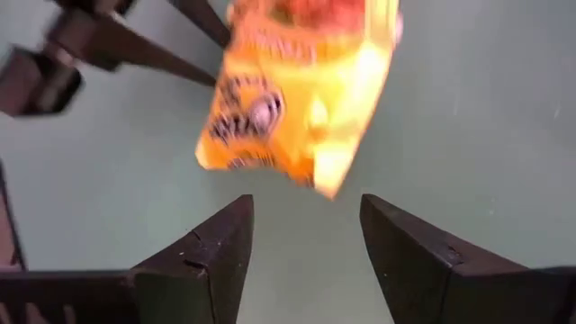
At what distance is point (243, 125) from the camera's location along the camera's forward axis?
125mm

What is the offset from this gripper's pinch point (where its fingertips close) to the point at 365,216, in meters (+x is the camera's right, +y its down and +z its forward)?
(0.017, 0.000, -0.008)

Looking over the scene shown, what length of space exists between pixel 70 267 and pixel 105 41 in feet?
0.641

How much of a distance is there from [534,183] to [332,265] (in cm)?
9.9

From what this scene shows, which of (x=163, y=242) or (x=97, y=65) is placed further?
(x=163, y=242)

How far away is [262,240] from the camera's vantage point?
17.5 cm

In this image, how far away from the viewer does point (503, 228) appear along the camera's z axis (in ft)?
0.415

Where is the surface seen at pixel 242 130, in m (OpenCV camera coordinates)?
(-0.019, -0.013, 0.126)

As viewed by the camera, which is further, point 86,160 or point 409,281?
point 86,160

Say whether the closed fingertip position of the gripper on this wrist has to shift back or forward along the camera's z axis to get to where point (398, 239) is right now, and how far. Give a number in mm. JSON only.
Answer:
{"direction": "back", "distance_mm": 31}

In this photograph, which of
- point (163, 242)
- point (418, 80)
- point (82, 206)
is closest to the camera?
point (418, 80)

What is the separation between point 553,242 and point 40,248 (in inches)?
14.55

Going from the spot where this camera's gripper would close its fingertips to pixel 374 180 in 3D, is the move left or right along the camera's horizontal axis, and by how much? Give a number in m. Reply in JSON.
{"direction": "right", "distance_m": 0.035}

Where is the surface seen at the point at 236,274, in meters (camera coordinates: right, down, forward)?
(-0.014, 0.032, 0.083)

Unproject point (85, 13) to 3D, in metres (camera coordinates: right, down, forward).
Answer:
(-0.106, -0.079, 0.154)

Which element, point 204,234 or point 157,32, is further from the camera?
point 157,32

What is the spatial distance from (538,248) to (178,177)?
20.3cm

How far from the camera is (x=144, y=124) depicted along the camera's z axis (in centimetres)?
22.9

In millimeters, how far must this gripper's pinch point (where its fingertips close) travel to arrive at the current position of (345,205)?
52

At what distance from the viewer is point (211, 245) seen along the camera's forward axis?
0.068 m

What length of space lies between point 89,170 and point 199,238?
0.762 ft

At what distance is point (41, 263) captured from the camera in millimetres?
263

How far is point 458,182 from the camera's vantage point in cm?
13.6

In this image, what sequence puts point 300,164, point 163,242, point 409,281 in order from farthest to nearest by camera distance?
point 163,242 → point 300,164 → point 409,281

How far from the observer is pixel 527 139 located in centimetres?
12.7

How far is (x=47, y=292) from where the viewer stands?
0.114 ft

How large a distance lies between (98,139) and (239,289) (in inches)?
8.97
